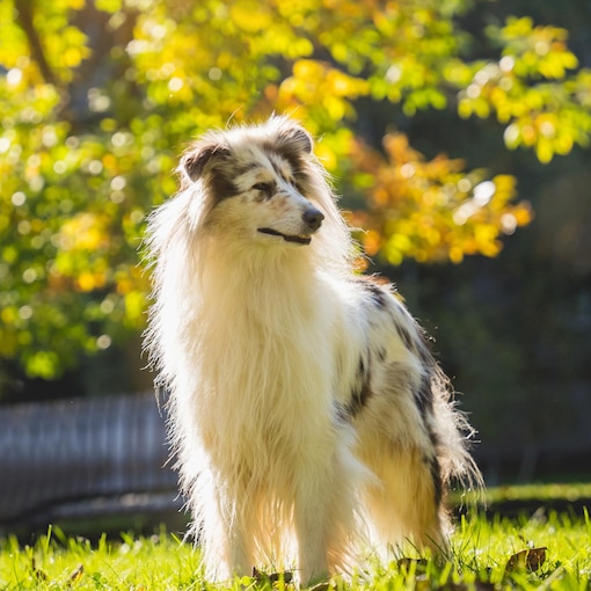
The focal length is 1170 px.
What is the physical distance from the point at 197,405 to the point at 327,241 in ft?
2.78

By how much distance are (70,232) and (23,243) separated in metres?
0.36

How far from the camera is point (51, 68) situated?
10.1 m

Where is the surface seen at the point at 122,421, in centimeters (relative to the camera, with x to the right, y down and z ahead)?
(-185, 134, 1255)

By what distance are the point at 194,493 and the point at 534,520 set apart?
7.55 feet

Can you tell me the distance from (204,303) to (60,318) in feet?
19.1

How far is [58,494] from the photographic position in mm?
12878

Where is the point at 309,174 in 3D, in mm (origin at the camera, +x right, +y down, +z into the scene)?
(60, -504, 4864)

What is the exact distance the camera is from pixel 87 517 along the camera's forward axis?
10940 mm

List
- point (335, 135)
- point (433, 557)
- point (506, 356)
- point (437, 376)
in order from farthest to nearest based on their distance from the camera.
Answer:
1. point (506, 356)
2. point (335, 135)
3. point (437, 376)
4. point (433, 557)

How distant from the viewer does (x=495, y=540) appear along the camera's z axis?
17.9ft

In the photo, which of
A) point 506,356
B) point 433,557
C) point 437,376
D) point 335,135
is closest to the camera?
point 433,557

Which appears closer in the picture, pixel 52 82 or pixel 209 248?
pixel 209 248

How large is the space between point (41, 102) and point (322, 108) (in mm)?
2219

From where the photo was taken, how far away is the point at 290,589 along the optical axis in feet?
12.6

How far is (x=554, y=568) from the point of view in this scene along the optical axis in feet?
12.9

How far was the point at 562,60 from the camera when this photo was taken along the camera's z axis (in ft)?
29.6

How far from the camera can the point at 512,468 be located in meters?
20.7

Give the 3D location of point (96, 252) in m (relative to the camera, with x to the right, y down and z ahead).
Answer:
(-1.51, -0.33, 8.93)

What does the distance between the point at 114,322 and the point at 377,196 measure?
2.37 meters

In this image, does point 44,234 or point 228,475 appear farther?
point 44,234

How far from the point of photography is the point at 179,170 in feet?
15.8

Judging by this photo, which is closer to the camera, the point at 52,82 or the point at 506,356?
the point at 52,82
